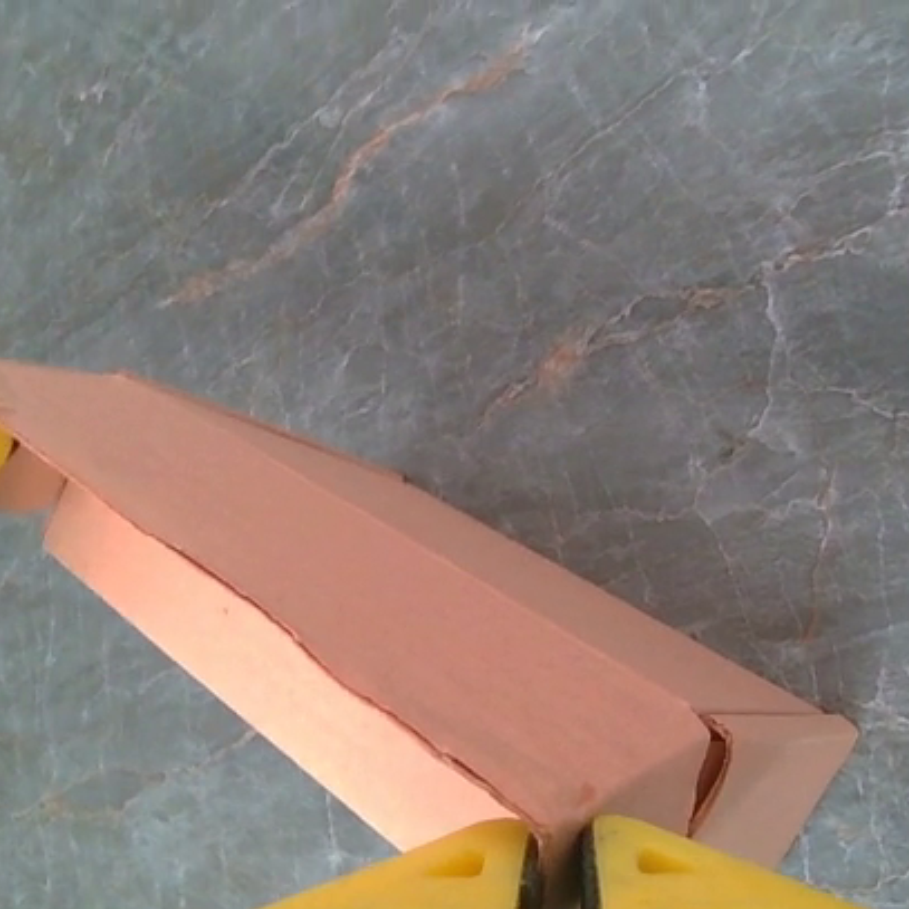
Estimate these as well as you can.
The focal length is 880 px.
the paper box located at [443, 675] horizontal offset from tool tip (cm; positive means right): -1.4
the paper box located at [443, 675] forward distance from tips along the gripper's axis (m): 0.018
